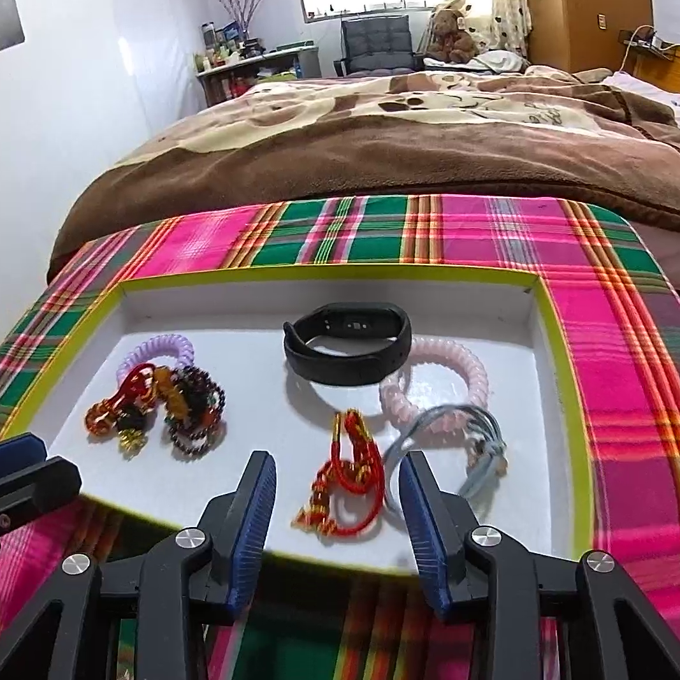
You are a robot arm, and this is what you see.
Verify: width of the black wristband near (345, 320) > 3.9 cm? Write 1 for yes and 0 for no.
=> 1
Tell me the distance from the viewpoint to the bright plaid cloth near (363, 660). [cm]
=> It's about 10.9 cm away.
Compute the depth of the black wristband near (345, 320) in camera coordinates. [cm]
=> The camera is 20.5 cm from the black wristband near (345, 320).
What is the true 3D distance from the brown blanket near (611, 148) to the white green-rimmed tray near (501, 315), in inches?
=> About 27.5 in, straight-line.
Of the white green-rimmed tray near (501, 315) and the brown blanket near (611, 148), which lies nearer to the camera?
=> the white green-rimmed tray
